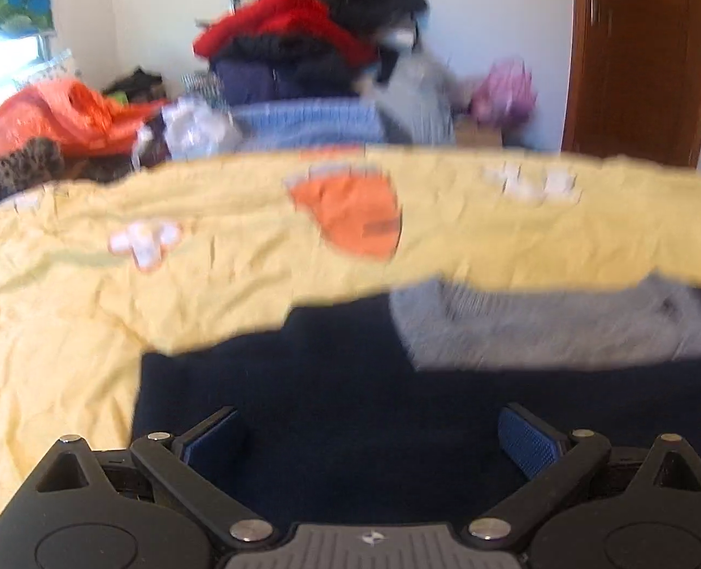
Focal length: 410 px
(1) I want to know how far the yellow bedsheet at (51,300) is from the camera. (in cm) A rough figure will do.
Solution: 24
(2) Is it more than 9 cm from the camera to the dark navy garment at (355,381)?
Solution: Yep
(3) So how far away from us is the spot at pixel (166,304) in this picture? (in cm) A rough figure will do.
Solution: 23
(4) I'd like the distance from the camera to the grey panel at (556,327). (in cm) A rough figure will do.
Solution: 19
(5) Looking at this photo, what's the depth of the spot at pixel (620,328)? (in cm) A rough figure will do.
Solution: 19
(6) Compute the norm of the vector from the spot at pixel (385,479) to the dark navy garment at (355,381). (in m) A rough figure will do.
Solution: 0.06
